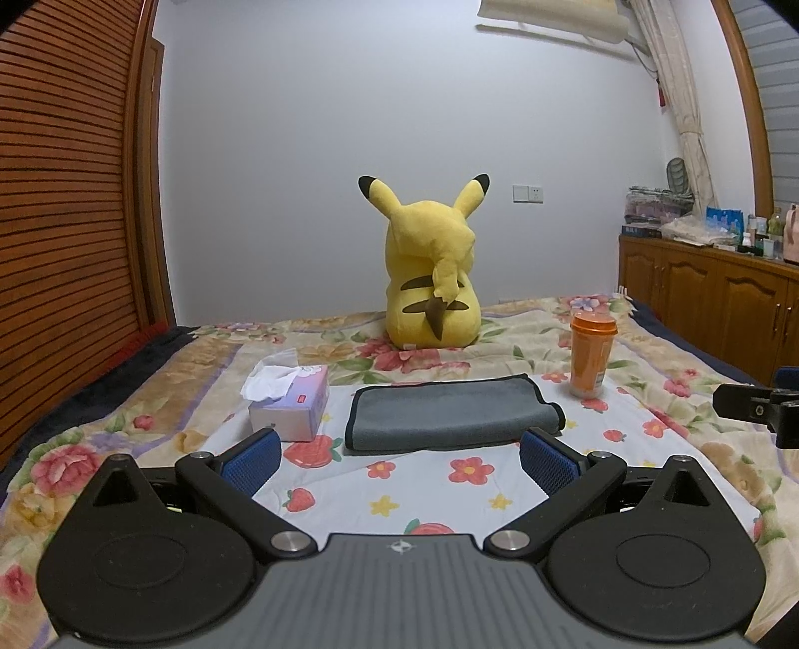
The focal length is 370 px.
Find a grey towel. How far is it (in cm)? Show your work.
Location: (449, 411)
Edges: (347, 423), (561, 407)
Size in pixels = √((561 − 347)² + (423 − 407)²) = 215 px
True size ≈ 30.8 cm
Depth = focal length × true size / size in pixels = 370 × 30.8 / 215 = 53.0 cm
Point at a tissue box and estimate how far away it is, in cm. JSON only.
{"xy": [292, 402], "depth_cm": 50.1}
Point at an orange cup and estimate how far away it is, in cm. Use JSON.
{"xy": [591, 361], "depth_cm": 56.6}
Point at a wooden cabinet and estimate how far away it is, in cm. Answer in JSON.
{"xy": [708, 295], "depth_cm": 120.5}
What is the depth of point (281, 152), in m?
1.65
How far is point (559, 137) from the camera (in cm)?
168.7
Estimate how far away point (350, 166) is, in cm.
170.5
